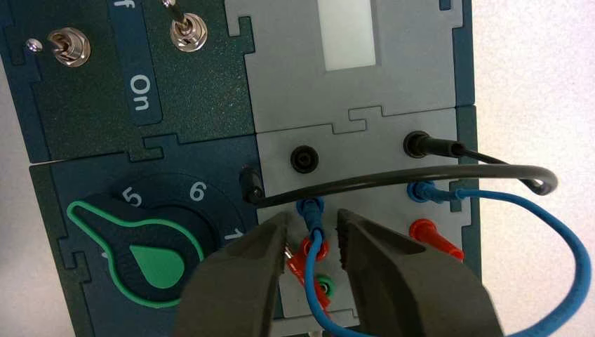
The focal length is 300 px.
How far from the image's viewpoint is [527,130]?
237mm

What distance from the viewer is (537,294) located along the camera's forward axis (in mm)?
261

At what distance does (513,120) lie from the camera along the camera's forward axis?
9.26 inches

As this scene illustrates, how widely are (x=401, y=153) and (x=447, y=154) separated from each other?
1.20 inches

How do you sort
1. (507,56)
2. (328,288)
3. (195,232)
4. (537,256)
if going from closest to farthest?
(195,232) → (328,288) → (507,56) → (537,256)

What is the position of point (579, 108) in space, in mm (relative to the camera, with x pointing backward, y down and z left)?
(-236, -49, -228)

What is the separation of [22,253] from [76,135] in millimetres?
173

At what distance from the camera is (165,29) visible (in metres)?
0.134

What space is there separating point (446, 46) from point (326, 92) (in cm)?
6.1

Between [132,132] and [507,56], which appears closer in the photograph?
[132,132]

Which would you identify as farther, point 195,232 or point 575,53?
point 575,53

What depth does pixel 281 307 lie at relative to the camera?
0.158 m

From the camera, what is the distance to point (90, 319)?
15.3 centimetres

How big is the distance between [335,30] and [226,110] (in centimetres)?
6.3

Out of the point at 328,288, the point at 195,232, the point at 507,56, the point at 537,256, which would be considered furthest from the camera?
the point at 537,256

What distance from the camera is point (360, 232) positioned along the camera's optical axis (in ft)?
0.352

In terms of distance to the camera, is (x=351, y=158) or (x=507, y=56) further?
(x=507, y=56)

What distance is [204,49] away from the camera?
0.448 ft

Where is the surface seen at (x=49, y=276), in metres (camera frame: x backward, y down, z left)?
(-0.242, 0.088, 0.199)

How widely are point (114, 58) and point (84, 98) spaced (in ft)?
0.078

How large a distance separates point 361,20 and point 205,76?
0.077 meters

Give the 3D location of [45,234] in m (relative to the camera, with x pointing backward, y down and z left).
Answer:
(-0.237, 0.052, 0.198)

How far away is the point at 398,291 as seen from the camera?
0.077 metres
